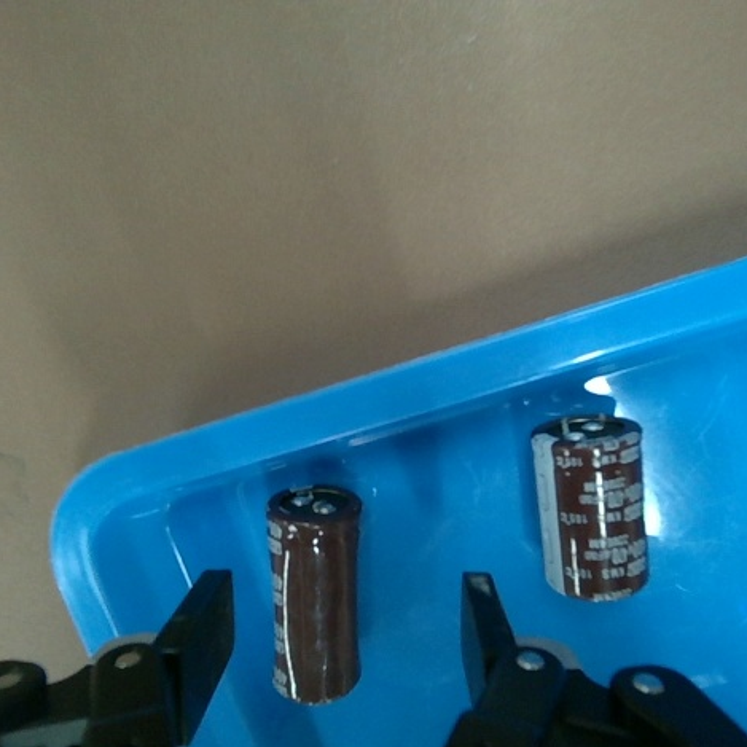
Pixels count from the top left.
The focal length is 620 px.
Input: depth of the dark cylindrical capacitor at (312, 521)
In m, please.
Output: 0.178 meters
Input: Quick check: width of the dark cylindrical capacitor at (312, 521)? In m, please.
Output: 0.025 meters
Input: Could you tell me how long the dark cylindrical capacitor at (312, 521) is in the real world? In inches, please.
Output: 2.6 inches
